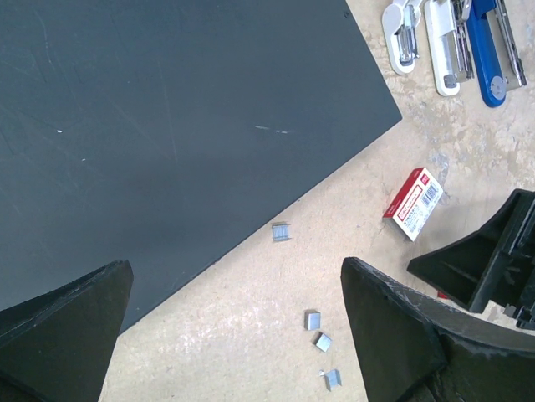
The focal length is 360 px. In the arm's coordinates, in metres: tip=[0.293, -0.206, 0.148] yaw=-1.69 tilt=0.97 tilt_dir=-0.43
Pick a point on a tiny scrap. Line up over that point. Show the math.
Tiny scrap: at (280, 228)
Spot straight below the gripper: (184, 252)
Gap right in the image ≈ 0.094 m
Gap up in the image ≈ 0.016 m
Image right, in the arm's axes = (cos(yaw), sin(yaw)) = (cos(-1.69), sin(-1.69)) = (-0.119, -0.993)
Image up, in the arm's axes = (-sin(yaw), cos(yaw)) = (0.993, -0.119)
Move = gap right × image right + gap up × image up = 0.094 × (-0.119, -0.993) + 0.016 × (0.993, -0.119) = (0.005, -0.095) m
Target = tip + move = (0.293, -0.206) + (0.005, -0.095) = (0.298, -0.301) m
Length of the move = √(0.005² + (-0.095)²) = 0.095 m
Lined up before moving (within 0.02 m)? 0.095 ≥ 0.02, so no
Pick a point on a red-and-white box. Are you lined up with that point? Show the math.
Red-and-white box: at (413, 204)
Spot straight below the gripper: (184, 252)
Gap right in the image ≈ 0.236 m
Gap up in the image ≈ 0.040 m
Image right, in the arm's axes = (cos(yaw), sin(yaw)) = (cos(-1.69), sin(-1.69)) = (-0.119, -0.993)
Image up, in the arm's axes = (-sin(yaw), cos(yaw)) = (0.993, -0.119)
Move = gap right × image right + gap up × image up = 0.236 × (-0.119, -0.993) + 0.040 × (0.993, -0.119) = (0.012, -0.239) m
Target = tip + move = (0.293, -0.206) + (0.012, -0.239) = (0.305, -0.445) m
Length of the move = √(0.012² + (-0.239)²) = 0.239 m
Lined up (within 0.02 m)? 0.239 ≥ 0.02, so no
